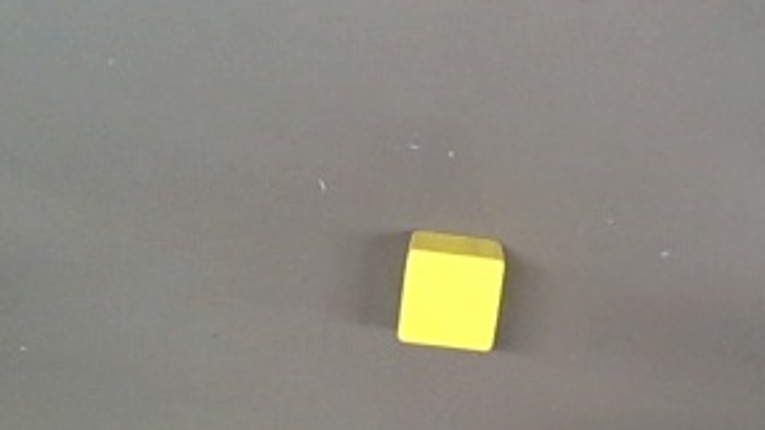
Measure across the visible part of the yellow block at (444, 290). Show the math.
Real size: about 4.9 cm
Edge pixels: (405, 285), (500, 298)
Size in pixels = sqrt((500 - 405)^2 + (298 - 285)^2) = 96 px
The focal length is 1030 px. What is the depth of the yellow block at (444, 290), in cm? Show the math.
Depth = focal length * real size / size in pixels = 1030 * 4.9 / 96 = 52.6 cm
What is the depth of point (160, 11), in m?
0.55
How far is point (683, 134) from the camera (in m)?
0.57
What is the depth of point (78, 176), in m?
0.56
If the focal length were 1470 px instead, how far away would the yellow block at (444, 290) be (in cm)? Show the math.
Depth = focal length * real size / size in pixels = 1470 * 4.9 / 96 = 75.0 cm
